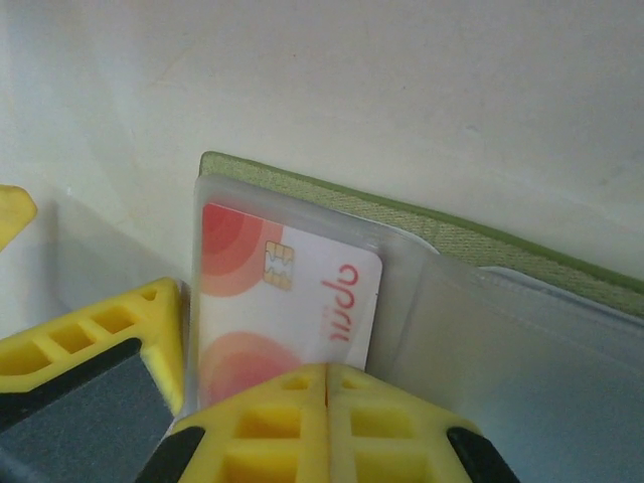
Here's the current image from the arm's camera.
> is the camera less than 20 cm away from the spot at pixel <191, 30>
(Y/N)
Y
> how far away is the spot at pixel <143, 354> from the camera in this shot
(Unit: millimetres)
Around 99 mm
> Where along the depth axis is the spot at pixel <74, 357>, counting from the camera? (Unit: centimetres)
Around 9.2 cm
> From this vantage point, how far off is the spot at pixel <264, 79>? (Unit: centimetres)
Around 10.2 cm
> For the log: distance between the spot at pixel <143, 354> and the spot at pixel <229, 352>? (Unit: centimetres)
Around 2.6 cm
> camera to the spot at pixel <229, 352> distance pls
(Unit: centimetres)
Around 11.8 cm
